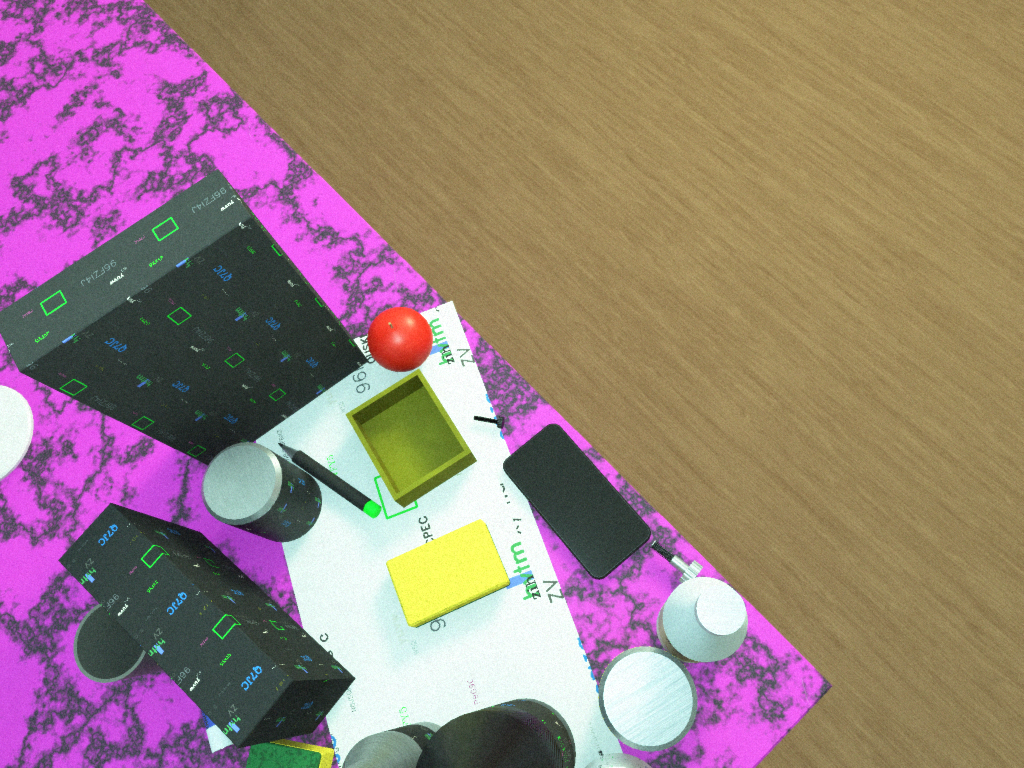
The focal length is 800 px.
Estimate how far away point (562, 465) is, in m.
0.771
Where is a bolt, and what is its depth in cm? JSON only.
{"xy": [678, 563], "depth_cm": 72.0}
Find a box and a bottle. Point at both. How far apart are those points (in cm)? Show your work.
Box: at (185, 327), depth ≈ 62.4 cm
Bottle: at (702, 621), depth ≈ 50.0 cm
Offset in the image plane ≈ 42.1 cm
Depth offset = 62.4 − 50.0 = 12.4 cm
Distance = √(offset in the image plane² + depth offset²) = √(42.1² + 12.4²) = 43.9 cm
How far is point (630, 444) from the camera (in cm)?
168.3
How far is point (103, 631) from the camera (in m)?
0.717
